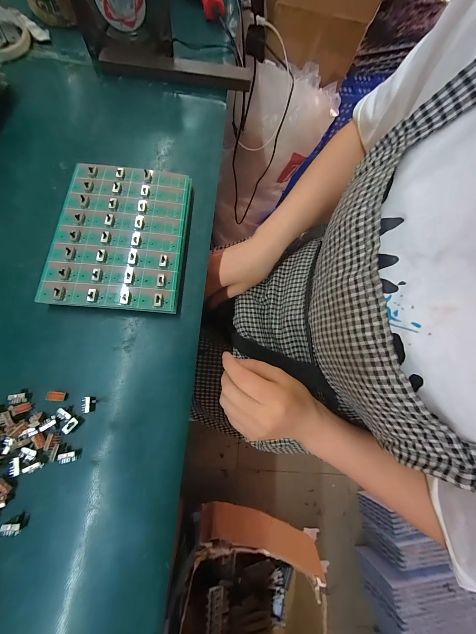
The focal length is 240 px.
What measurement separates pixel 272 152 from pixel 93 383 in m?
0.743

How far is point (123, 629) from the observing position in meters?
0.175

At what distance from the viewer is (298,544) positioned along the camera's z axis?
2.115 ft

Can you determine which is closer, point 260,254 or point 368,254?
point 368,254

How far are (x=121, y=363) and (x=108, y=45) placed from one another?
0.443 meters

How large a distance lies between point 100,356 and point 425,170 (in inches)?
11.67

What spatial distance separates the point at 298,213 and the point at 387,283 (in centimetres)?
19.1

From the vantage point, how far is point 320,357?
0.224 m

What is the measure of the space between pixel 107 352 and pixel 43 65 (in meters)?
0.422

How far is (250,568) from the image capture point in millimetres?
738

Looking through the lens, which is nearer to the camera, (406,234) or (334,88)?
(406,234)

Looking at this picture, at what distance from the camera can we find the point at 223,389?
9.29 inches

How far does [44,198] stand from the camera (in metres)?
0.263

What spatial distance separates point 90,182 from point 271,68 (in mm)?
613

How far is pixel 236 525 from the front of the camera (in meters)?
0.644

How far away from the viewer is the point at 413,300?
6.23 inches

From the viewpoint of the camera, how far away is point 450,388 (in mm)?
142

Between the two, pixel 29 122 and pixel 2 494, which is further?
pixel 29 122

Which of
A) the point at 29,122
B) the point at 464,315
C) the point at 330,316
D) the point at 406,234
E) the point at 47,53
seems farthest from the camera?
the point at 47,53

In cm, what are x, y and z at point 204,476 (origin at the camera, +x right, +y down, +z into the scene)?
(-11.3, 51.8, 79.8)

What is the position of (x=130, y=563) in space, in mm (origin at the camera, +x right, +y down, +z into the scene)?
(-83, 188, 187)

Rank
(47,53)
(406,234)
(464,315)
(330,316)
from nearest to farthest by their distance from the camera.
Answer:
(464,315) < (406,234) < (330,316) < (47,53)

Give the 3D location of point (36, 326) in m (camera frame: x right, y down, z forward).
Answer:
(-0.190, 0.008, 0.218)
